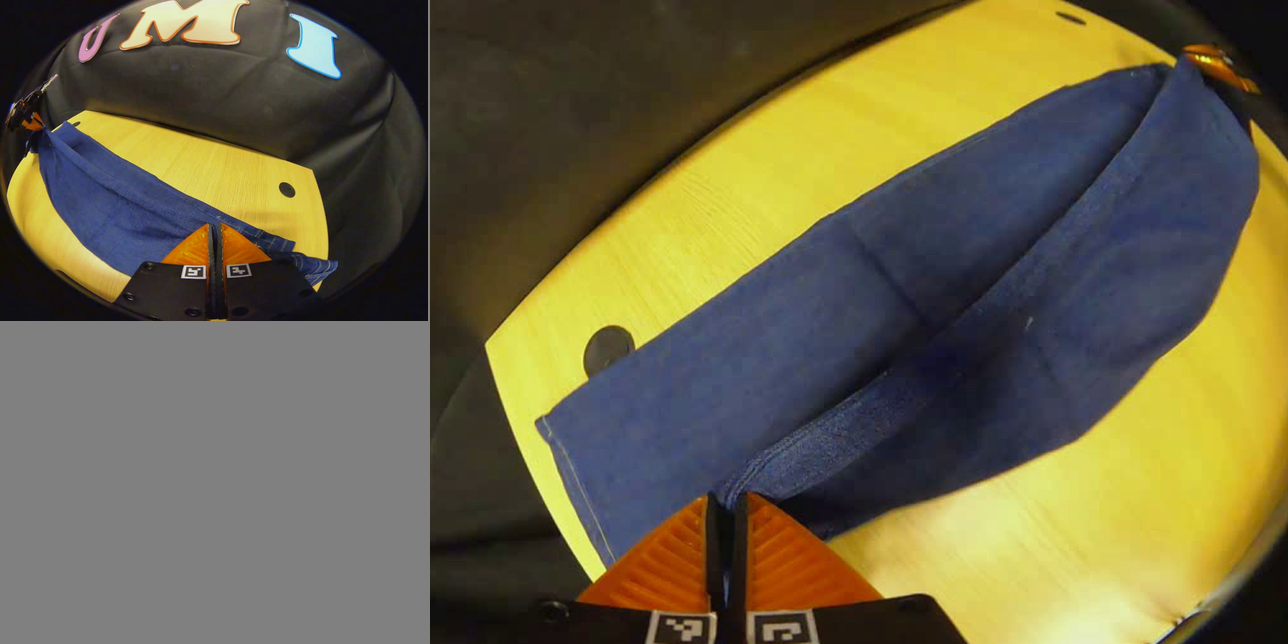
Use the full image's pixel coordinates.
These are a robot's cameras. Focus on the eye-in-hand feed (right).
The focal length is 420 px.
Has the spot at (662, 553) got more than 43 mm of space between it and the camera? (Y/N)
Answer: Y
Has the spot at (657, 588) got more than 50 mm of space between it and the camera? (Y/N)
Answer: Y
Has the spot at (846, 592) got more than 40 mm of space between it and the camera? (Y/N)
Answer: Y
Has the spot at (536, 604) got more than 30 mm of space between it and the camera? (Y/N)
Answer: Y
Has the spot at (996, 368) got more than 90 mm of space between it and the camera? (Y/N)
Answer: Y
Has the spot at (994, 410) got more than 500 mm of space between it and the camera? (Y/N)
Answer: N
